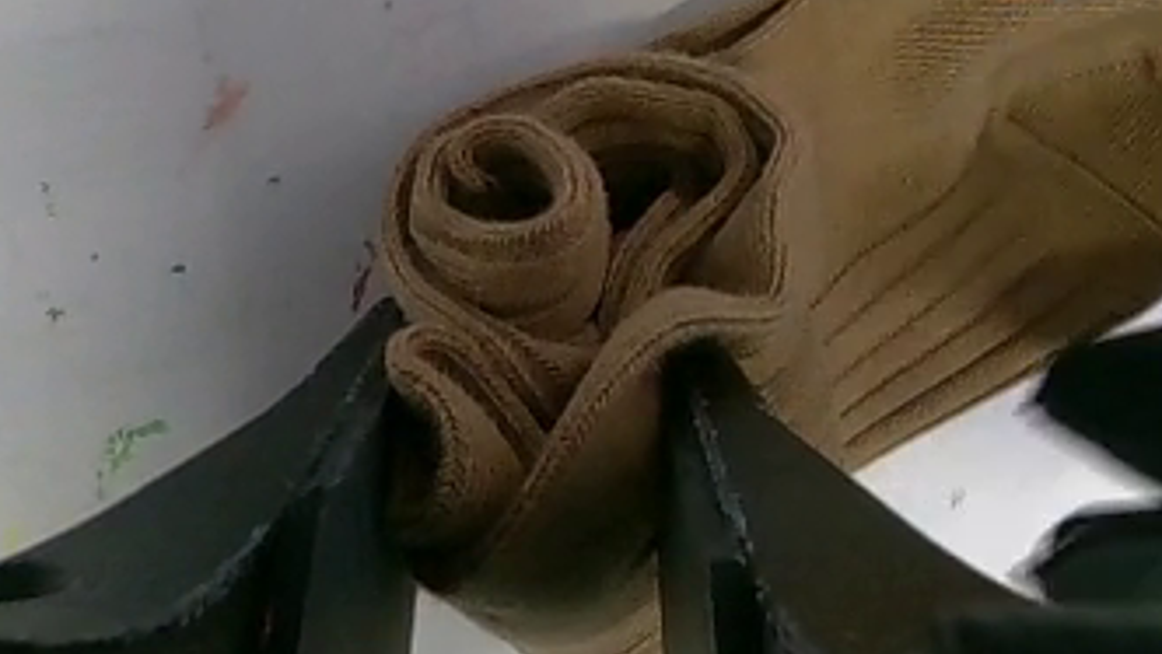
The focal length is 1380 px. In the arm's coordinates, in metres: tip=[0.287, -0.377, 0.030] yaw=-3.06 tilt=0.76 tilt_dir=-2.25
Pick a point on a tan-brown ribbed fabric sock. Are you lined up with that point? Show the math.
Tan-brown ribbed fabric sock: pixel (922, 166)
Where the gripper would land if it went straight down: (545, 336)
Gap right in the picture ≈ 0.057 m
Gap up in the picture ≈ 0.008 m
Picture right, in the arm's axes = (cos(yaw), sin(yaw)) = (cos(-3.06), sin(-3.06)) = (-0.997, -0.082)
Picture up, in the arm's axes = (-sin(yaw), cos(yaw)) = (0.082, -0.997)
Move = gap right × picture right + gap up × picture up = 0.057 × (-0.997, -0.082) + 0.008 × (0.082, -0.997) = (-0.056, -0.013) m
New position = tip + move = (0.287, -0.377) + (-0.056, -0.013) = (0.231, -0.390) m
Distance to move = √((-0.056)² + (-0.013)²) = 0.057 m
Lined up (within 0.02 m)? 0.057 ≥ 0.02, so no
